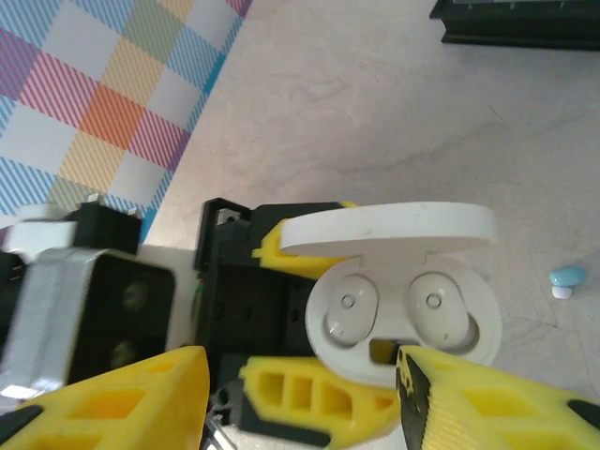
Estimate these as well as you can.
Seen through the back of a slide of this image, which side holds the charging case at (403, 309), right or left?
Left.

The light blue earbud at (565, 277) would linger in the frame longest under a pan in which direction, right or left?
Right.

